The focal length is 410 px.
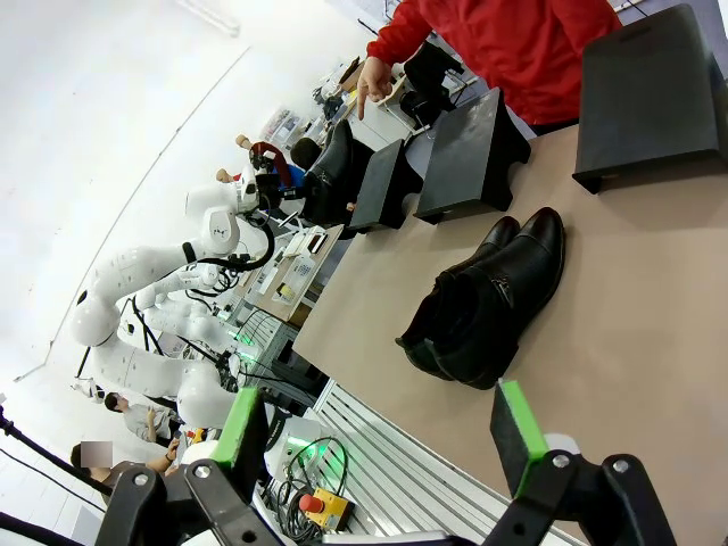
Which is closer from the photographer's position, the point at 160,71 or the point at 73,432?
the point at 73,432

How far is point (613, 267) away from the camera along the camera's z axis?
16.74 inches

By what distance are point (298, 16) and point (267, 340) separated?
4551 mm

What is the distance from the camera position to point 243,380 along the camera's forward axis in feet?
6.52

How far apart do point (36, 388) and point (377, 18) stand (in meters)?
5.88

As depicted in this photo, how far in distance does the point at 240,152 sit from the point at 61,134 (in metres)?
2.20

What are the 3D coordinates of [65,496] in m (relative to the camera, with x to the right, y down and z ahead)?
(-2.950, 2.121, 2.877)

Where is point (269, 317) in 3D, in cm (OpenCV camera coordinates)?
(-54.8, 21.0, 230.8)

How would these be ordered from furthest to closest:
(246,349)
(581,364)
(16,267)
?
(16,267)
(246,349)
(581,364)

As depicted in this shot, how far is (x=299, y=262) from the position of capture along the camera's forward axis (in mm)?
2247

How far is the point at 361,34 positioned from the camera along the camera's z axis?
4.97 m

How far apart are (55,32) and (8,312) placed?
132.58 inches

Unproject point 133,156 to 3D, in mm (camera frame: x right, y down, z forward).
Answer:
(-2602, -1403, 3994)

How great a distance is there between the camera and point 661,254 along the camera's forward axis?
370mm

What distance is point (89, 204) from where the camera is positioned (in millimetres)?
3805

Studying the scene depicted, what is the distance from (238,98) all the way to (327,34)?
151.9 cm

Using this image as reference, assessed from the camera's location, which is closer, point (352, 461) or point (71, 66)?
point (352, 461)

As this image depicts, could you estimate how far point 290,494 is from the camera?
97.0cm

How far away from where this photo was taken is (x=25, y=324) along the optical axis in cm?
349.6

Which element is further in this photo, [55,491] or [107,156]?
[107,156]

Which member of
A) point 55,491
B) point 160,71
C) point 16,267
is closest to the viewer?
point 55,491

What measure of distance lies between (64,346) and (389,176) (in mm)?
4483

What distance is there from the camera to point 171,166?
421.1 cm
